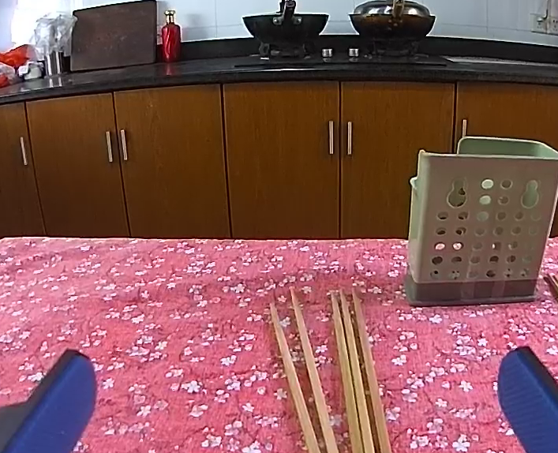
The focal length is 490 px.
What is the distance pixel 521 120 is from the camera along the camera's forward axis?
148.7cm

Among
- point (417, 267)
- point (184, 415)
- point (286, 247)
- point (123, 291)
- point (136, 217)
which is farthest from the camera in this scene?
point (136, 217)

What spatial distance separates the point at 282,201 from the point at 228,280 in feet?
3.923

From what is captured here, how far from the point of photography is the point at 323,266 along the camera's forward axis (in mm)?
509

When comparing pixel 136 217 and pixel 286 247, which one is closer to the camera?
pixel 286 247

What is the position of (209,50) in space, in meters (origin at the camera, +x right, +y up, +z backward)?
(-0.309, 0.769, -2.022)

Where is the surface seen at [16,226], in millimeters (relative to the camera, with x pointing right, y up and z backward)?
(-1085, -1, -1796)

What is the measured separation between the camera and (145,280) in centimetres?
49.0

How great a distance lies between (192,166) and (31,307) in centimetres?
124.2

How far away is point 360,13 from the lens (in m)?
1.633

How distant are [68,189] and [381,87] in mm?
1188

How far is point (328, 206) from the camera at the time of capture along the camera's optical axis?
5.441ft

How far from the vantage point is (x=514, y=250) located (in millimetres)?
406

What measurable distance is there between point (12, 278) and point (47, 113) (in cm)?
133.5

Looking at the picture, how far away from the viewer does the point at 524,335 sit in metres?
0.371

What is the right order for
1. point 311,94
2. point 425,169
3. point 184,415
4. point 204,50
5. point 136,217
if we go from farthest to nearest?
point 204,50, point 136,217, point 311,94, point 425,169, point 184,415

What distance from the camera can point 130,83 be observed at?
61.29 inches

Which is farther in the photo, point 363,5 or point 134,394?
point 363,5

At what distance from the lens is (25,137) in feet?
5.426

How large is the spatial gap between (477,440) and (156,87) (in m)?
1.517

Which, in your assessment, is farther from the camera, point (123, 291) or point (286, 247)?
point (286, 247)

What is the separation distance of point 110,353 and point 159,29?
1942 mm

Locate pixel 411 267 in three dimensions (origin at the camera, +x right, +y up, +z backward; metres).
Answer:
(0.123, -0.039, -0.438)
